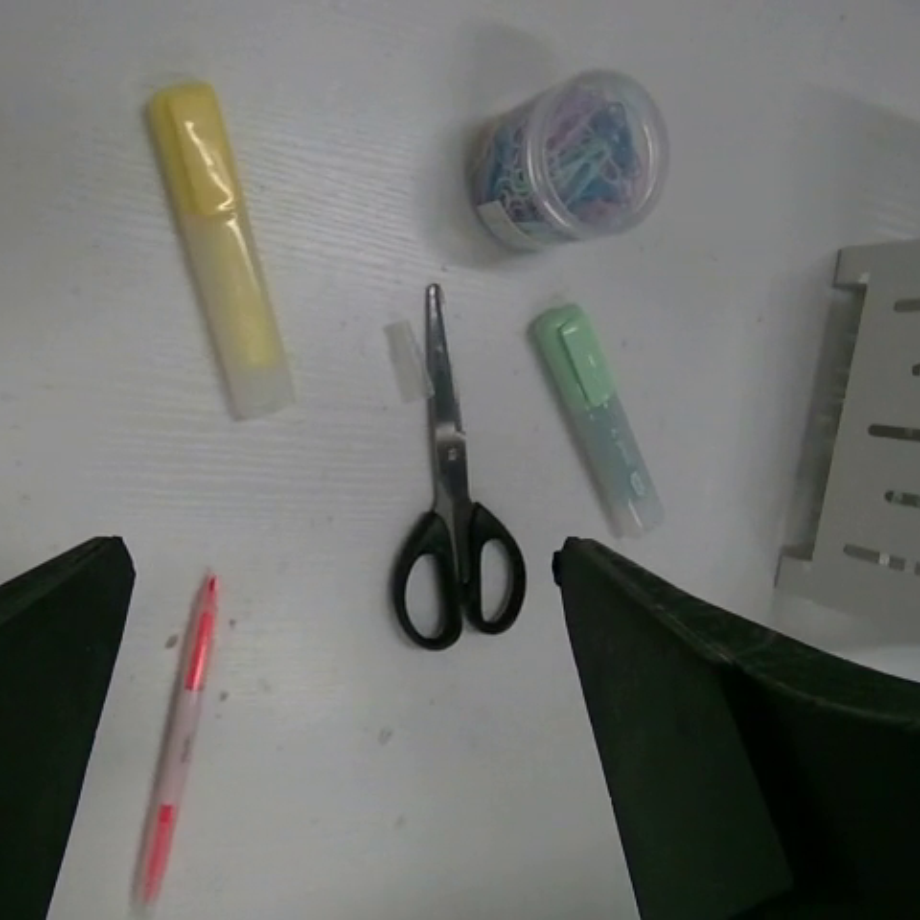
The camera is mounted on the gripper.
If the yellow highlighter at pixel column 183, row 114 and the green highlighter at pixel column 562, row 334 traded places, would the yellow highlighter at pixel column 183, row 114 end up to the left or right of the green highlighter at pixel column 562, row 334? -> Right
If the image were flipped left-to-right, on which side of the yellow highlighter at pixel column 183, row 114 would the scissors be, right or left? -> Left
